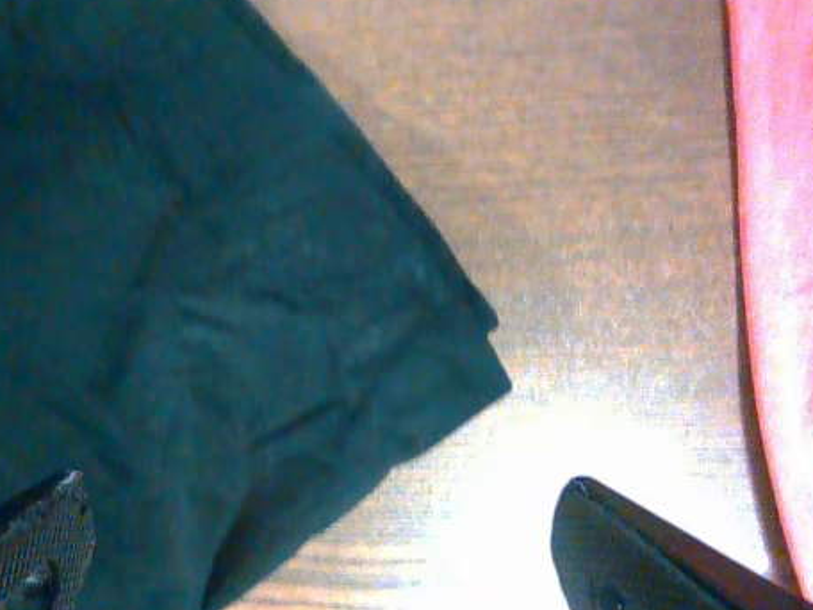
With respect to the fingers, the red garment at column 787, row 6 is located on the right.
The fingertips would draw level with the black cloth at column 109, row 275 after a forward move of 6.5 in.
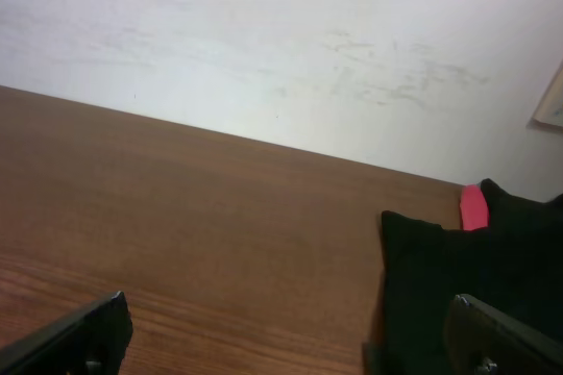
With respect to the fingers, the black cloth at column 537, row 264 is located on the right.
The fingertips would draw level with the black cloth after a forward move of 10.3 in.
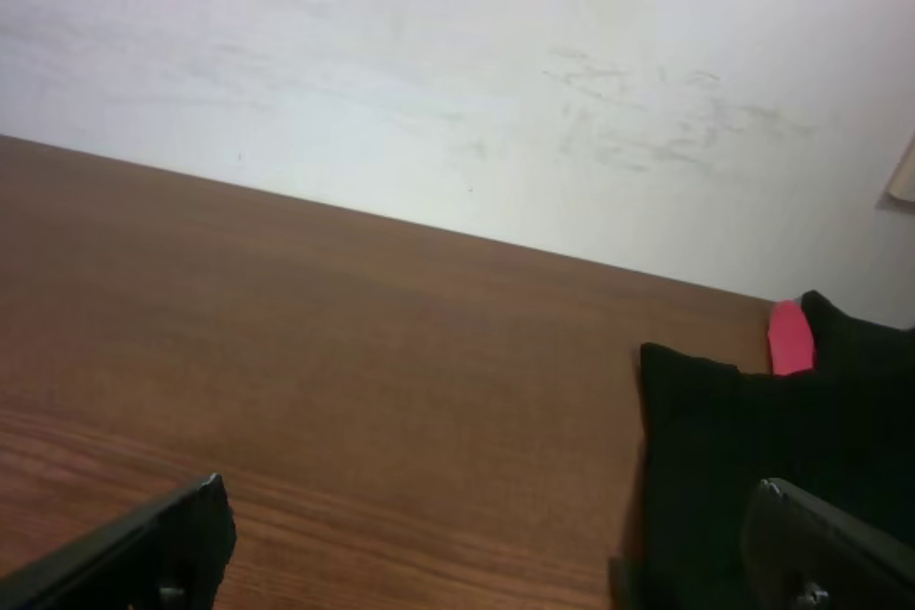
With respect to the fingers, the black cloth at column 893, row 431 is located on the right.
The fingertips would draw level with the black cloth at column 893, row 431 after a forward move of 10.2 in.
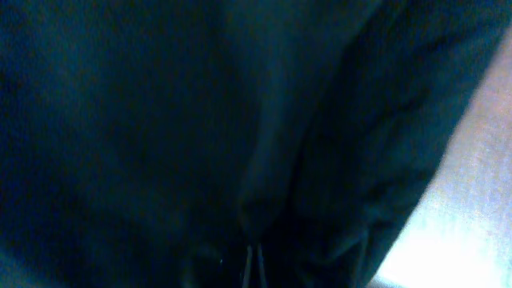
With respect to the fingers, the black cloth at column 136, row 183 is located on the left.
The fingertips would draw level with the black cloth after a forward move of 1.7 in.
